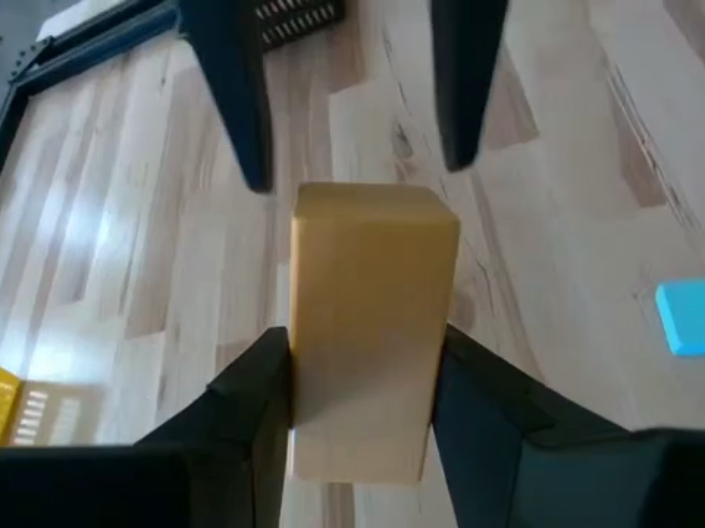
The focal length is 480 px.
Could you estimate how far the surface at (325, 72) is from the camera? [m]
0.403 m

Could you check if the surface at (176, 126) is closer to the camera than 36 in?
yes

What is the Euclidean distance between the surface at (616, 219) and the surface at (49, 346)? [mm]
409 mm

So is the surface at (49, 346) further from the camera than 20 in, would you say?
no

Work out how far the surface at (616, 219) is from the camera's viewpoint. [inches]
10.2 in

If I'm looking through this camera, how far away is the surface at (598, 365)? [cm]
22.9 cm

